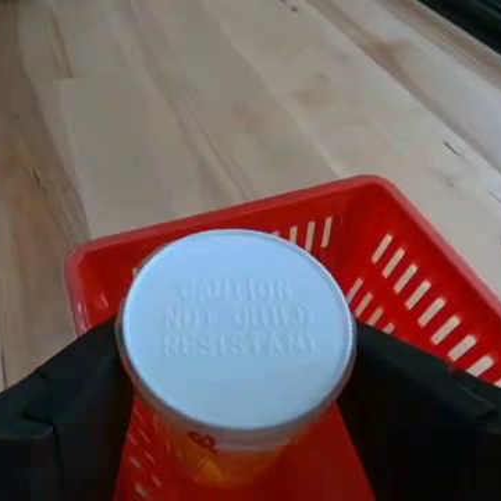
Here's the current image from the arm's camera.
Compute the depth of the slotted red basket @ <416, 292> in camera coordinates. 14.5 cm
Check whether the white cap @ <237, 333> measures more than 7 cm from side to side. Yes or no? No
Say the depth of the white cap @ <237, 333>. 8.8 cm
